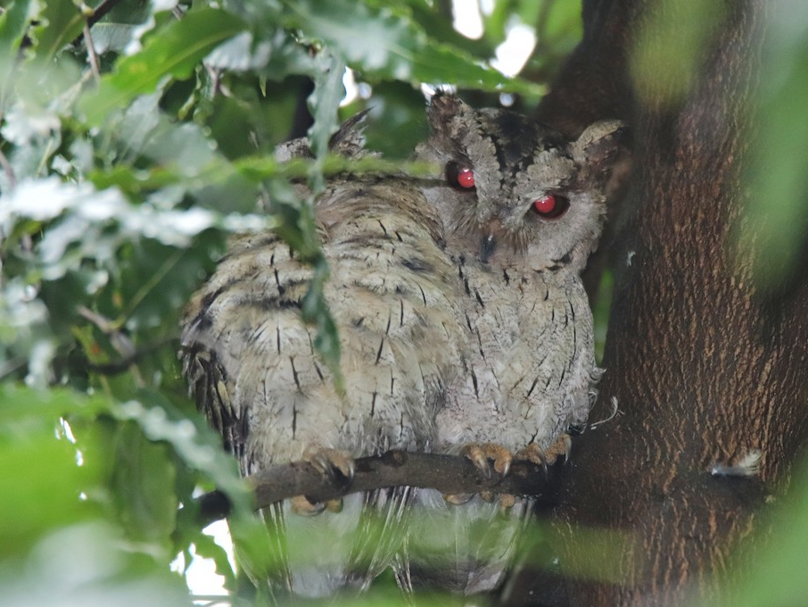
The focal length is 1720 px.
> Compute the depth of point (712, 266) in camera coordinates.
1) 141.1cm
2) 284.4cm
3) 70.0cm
3
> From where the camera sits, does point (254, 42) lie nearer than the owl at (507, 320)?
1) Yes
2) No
1
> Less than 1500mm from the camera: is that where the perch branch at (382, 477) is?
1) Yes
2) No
1
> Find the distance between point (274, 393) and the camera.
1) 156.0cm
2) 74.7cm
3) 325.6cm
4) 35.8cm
2
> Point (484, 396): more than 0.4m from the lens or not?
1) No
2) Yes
2
